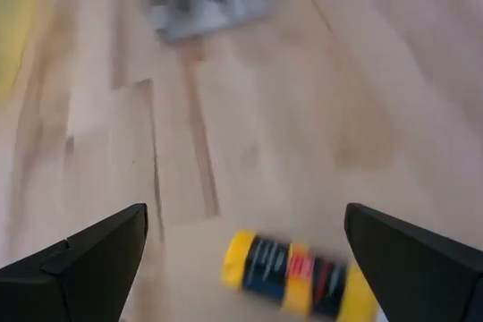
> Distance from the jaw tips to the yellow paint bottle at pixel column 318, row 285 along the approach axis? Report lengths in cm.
1.6 cm.
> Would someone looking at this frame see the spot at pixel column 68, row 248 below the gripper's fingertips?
Yes.
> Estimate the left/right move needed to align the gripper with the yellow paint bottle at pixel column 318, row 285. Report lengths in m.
Right: 0.038 m.
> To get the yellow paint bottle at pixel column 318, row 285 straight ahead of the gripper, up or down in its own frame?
Down.
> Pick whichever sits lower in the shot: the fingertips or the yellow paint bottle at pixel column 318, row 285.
The yellow paint bottle at pixel column 318, row 285.
